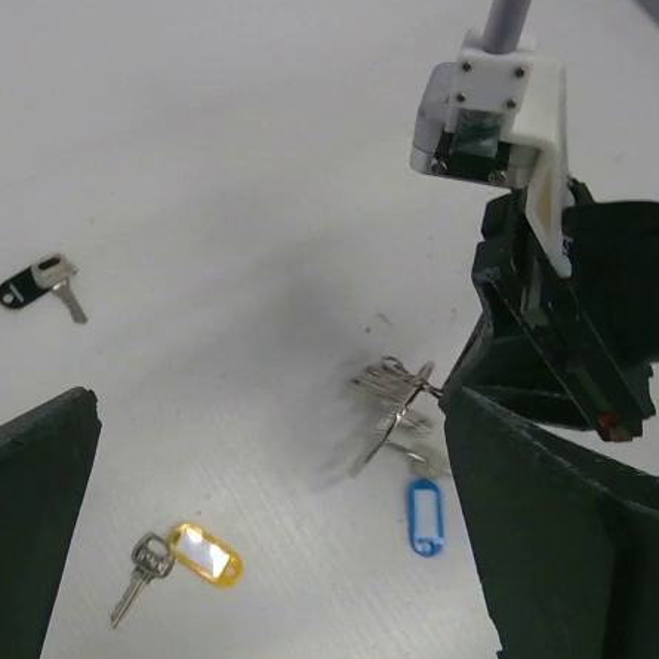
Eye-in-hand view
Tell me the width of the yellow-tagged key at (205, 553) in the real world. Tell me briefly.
Around 0.022 meters across.
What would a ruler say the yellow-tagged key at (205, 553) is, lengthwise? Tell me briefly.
around 0.048 meters
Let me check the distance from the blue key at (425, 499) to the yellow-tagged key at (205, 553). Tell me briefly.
0.147 meters
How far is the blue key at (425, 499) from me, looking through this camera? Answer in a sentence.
It's roughly 0.380 meters from the lens.
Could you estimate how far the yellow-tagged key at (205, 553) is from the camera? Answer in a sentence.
I'd estimate 0.343 meters.
